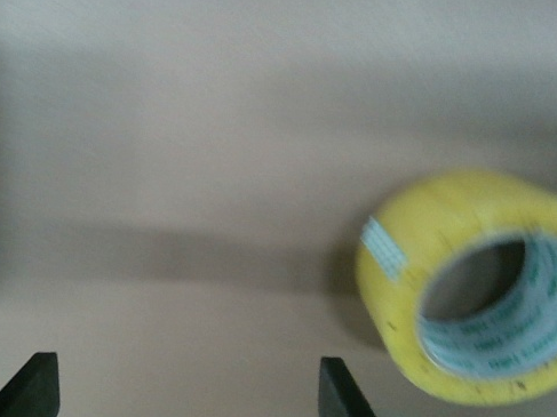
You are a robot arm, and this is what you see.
With respect to the fingers, the tape at x=486, y=304 is located on the right.
Moving straight along its axis, the tool tip reaches the level of the tape at x=486, y=304 after nine centimetres.
